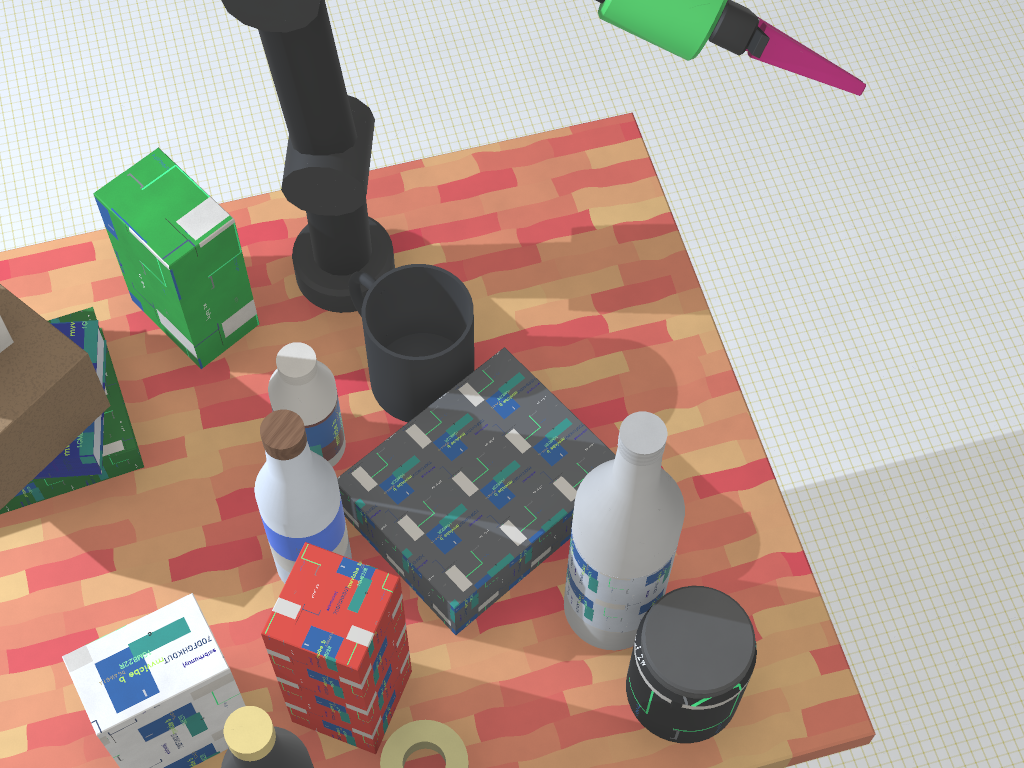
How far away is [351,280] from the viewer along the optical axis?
1353mm

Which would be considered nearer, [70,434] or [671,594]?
[671,594]

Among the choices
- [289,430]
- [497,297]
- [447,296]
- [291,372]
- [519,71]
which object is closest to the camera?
[289,430]

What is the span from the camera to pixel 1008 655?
201.3 cm

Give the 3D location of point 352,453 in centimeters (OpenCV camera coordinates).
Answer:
(-13.1, 5.7, 136.7)

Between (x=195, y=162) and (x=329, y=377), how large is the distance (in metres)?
1.148

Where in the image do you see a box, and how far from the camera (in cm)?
(179, 256), 126.4 cm

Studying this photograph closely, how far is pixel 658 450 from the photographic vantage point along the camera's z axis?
103.8cm

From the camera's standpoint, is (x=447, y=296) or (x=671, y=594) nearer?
(x=671, y=594)

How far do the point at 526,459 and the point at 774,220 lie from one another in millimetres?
1104

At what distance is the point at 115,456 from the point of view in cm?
132.6

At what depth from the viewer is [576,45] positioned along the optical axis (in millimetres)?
2449

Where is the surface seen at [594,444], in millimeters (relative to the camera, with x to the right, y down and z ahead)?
(65, 47, 1307)

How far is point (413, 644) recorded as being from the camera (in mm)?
1290

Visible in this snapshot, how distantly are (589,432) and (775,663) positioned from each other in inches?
9.02

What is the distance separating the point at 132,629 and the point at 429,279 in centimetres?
37.8

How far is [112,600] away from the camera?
1304 mm

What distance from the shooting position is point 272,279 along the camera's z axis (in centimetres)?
144.5
